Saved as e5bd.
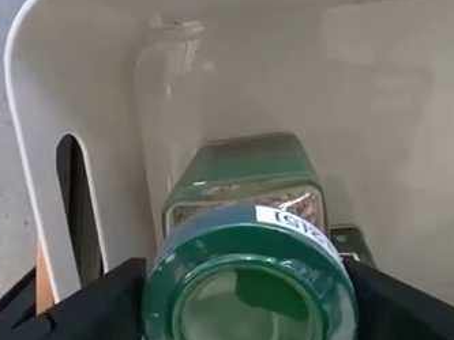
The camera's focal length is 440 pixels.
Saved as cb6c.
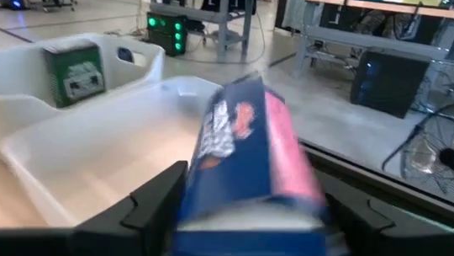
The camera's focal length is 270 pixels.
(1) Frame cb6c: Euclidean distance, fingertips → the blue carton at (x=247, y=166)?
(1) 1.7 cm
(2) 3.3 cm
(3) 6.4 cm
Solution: 2
